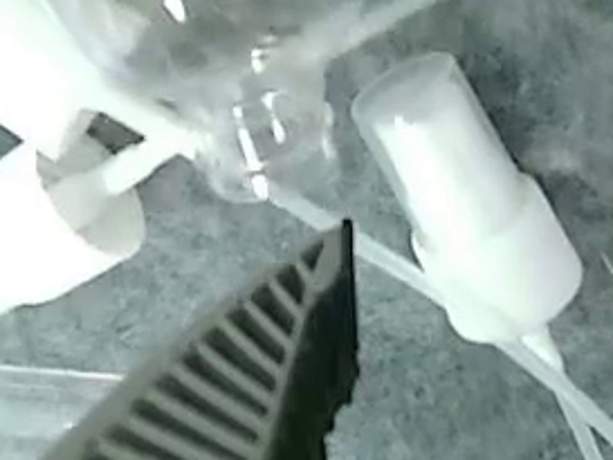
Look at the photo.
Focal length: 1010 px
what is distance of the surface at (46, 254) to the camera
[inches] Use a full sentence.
Seen from the camera, the surface at (46, 254) lies at a depth of 6.5 in.
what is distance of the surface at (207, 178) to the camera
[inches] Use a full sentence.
Seen from the camera, the surface at (207, 178) lies at a depth of 6.8 in.
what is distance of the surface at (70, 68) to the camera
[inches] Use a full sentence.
Seen from the camera, the surface at (70, 68) lies at a depth of 6.1 in.
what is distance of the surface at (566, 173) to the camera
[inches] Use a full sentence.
Seen from the camera, the surface at (566, 173) lies at a depth of 6.5 in.
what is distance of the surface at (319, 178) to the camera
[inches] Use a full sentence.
Seen from the camera, the surface at (319, 178) lies at a depth of 6.7 in.
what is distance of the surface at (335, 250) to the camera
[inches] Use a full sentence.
Seen from the camera, the surface at (335, 250) lies at a depth of 5.0 in.
